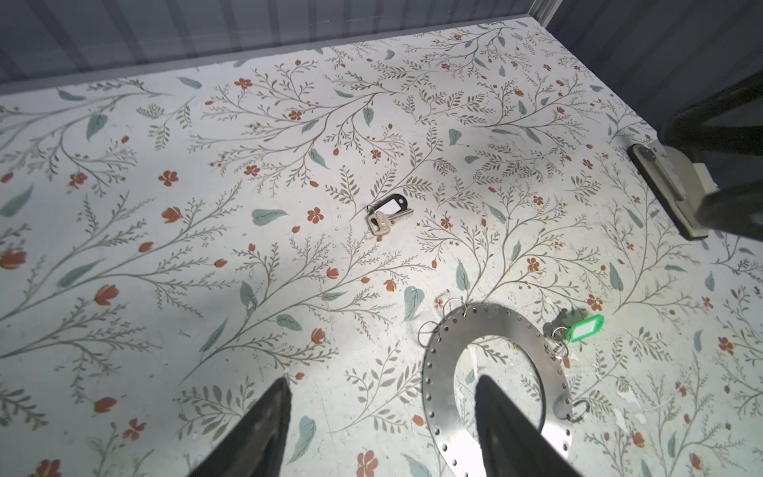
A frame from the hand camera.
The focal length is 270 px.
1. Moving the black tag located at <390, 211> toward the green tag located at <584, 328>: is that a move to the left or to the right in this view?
right
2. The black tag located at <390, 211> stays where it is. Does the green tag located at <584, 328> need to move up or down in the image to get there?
up
